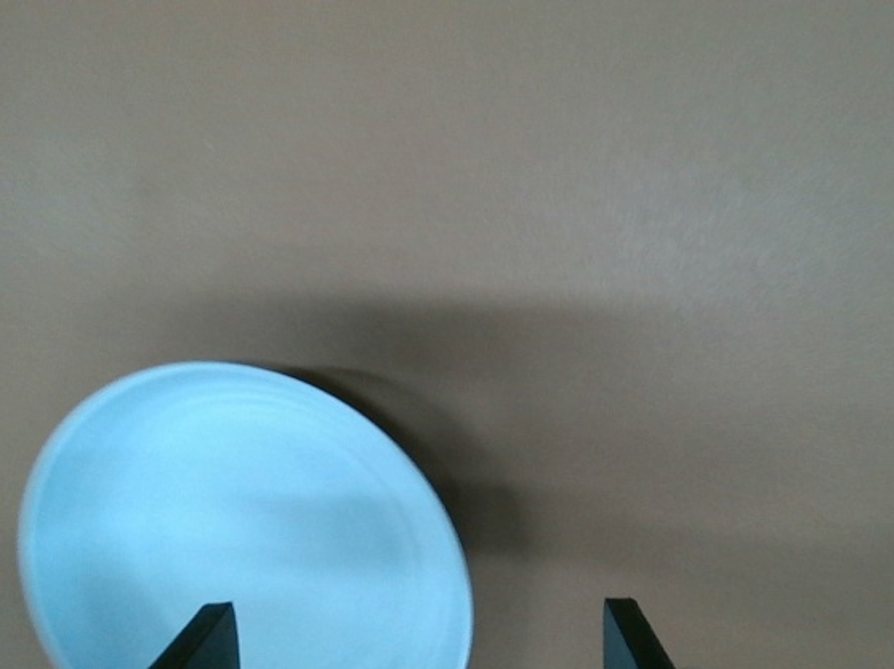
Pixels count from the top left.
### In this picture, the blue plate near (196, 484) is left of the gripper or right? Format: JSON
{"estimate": "left"}

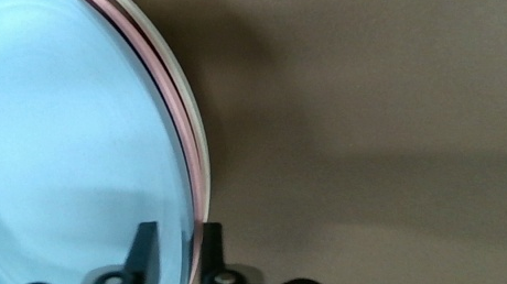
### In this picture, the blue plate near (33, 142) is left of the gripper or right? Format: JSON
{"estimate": "left"}

